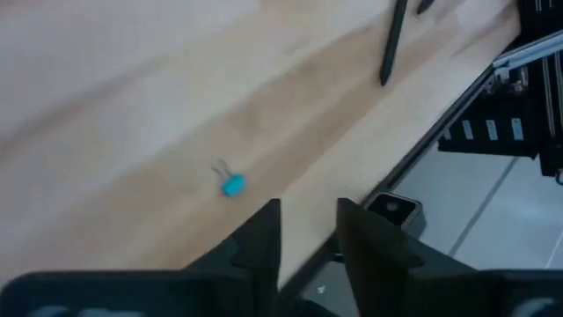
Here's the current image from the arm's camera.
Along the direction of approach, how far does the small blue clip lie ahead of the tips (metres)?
0.081 m

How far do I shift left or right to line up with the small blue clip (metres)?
Left by 0.045 m

